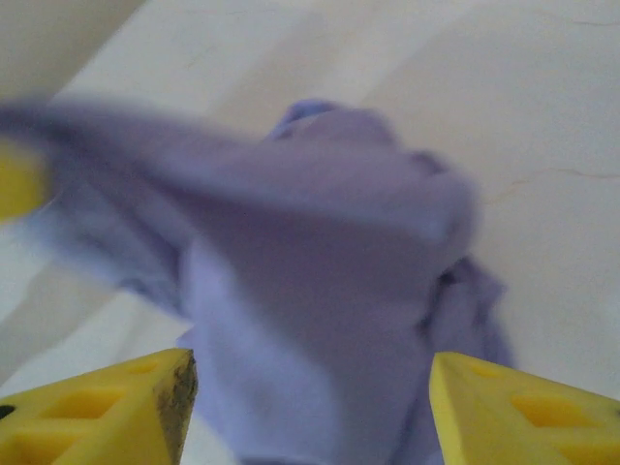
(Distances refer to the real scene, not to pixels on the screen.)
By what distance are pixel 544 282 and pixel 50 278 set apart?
49.2 cm

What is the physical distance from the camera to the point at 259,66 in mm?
473

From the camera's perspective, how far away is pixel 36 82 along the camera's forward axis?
616 mm

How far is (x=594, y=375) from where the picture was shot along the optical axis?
255 mm

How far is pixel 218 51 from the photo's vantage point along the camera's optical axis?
0.507 m

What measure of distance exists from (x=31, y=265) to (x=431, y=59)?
510 millimetres

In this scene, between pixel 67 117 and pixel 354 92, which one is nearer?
pixel 67 117

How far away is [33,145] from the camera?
118 millimetres

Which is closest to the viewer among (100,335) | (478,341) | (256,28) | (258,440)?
(258,440)

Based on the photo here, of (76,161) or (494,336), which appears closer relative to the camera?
(76,161)

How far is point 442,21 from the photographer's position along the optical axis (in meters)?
0.419

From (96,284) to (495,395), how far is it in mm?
426

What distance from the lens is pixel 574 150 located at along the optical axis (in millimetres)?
320

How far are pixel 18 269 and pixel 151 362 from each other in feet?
1.567

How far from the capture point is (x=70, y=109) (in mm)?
126

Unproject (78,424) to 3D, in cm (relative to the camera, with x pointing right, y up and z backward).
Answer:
(-3.6, -3.1, -6.0)

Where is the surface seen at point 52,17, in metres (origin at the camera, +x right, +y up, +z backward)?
(-0.406, 0.341, -0.600)

